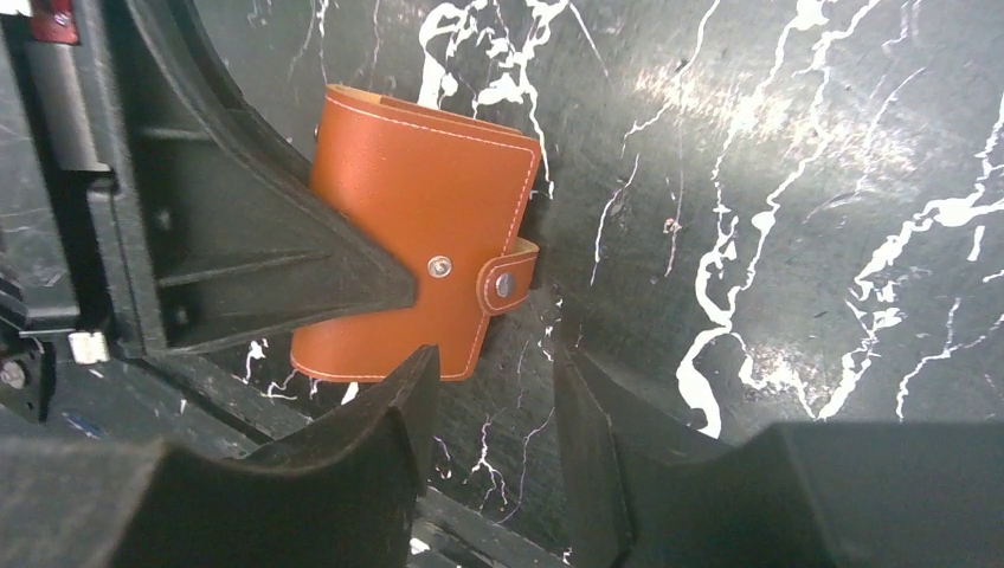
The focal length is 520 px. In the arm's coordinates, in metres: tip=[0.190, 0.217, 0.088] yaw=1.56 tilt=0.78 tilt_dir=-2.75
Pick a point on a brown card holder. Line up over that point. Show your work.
Brown card holder: at (423, 170)
Spot straight below the gripper: (546, 302)
Offset right in the picture: about -0.025 m
Offset up in the picture: about 0.052 m
Picture right, in the arm's axes = (cos(yaw), sin(yaw)) = (cos(1.56), sin(1.56)) = (0.011, 1.000)
Picture up, in the arm's axes = (-sin(yaw), cos(yaw)) = (-1.000, 0.011)
Move = offset right * picture right + offset up * picture up = -0.025 * (0.011, 1.000) + 0.052 * (-1.000, 0.011) = (-0.052, -0.024) m
Goal = tip + move = (0.190, 0.217) + (-0.052, -0.024) = (0.138, 0.193) m
Length of the move = sqrt((-0.052)^2 + (-0.024)^2) = 0.057 m
Lined up before the move (within 0.02 m)? 0.057 >= 0.02, so no
